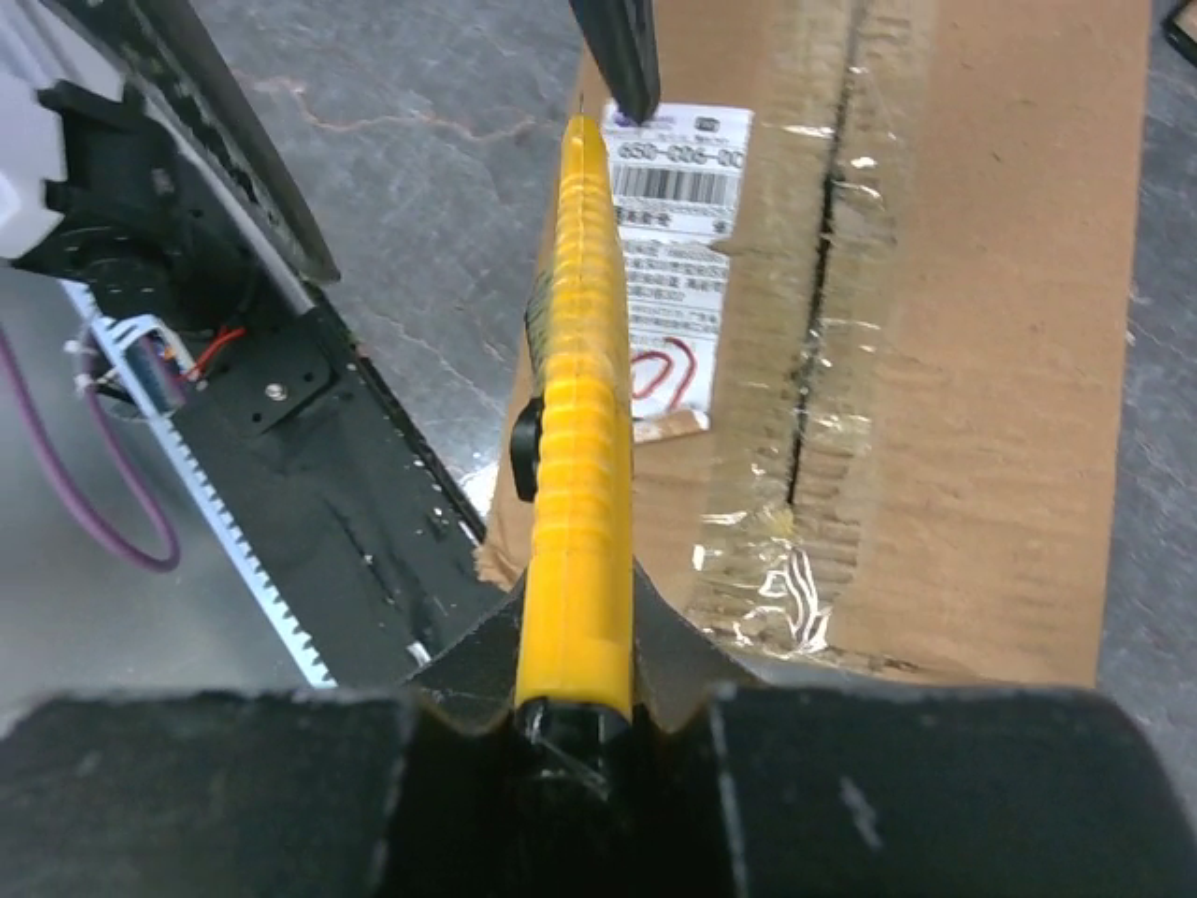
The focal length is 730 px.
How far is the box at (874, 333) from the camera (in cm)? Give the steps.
True size ~ 12.3 cm
Endpoints: (720, 327), (1122, 345)
Size in the image = sqrt((1122 - 720)**2 + (345 - 327)**2) = 402 px
Distance from the camera = focal length * true size / size in the image = 730 * 12.3 / 402 = 22.3 cm
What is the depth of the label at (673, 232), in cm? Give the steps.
True size ~ 10.9 cm
Endpoints: (668, 415), (677, 106)
Size in the image = sqrt((677 - 668)**2 + (415 - 106)**2) = 309 px
Distance from the camera = focal length * true size / size in the image = 730 * 10.9 / 309 = 25.8 cm
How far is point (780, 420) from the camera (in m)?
0.23
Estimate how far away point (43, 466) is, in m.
0.46
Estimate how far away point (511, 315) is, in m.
0.45
